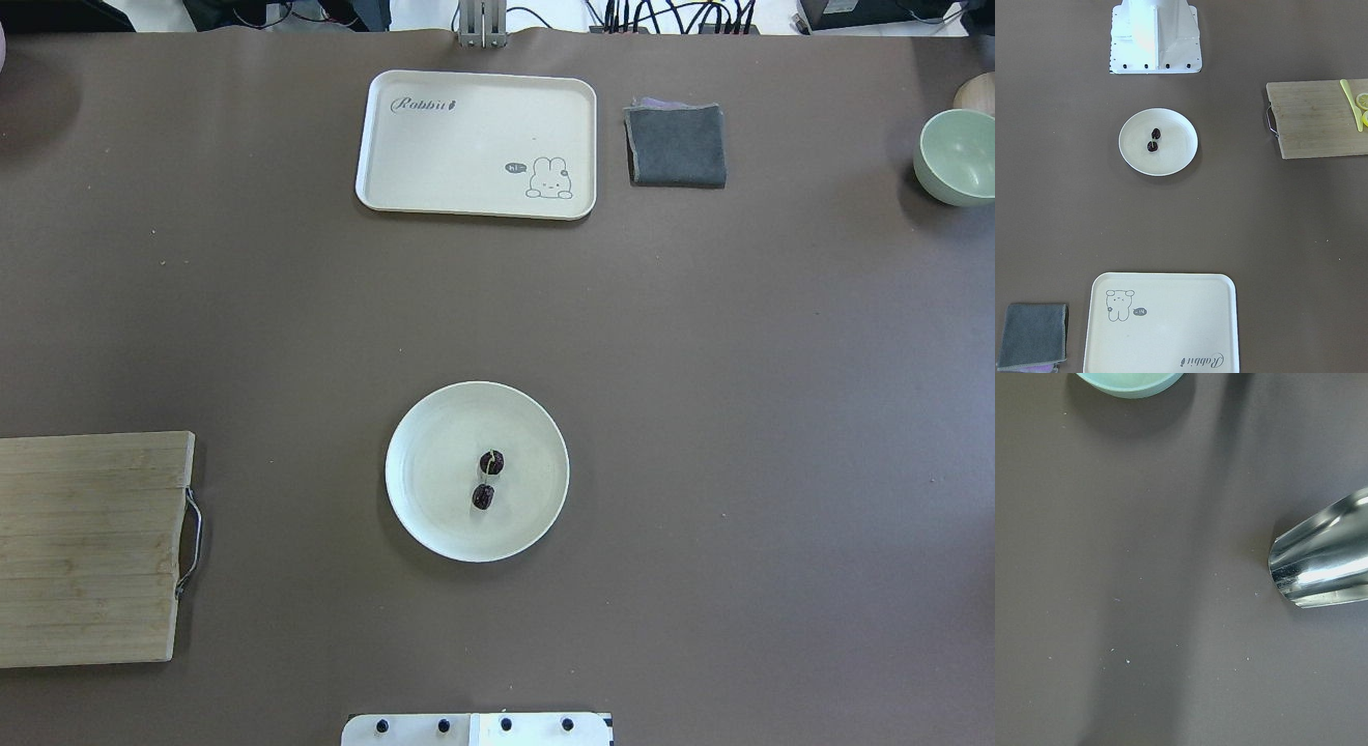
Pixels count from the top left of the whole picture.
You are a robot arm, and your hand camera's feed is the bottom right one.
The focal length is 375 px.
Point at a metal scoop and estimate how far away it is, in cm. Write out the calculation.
Pixel: (1360, 547)
Opposite edges: (1352, 493), (1367, 599)
Size in pixels = √((1367 − 1352)² + (599 − 493)²) = 107 px
Physical size ≈ 9.4 cm
Depth = focal length × physical size ÷ size in pixels = 375 × 9.4 ÷ 107 = 32.9 cm
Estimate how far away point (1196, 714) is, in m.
0.36
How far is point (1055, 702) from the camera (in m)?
0.37
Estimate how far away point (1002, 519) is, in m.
0.39
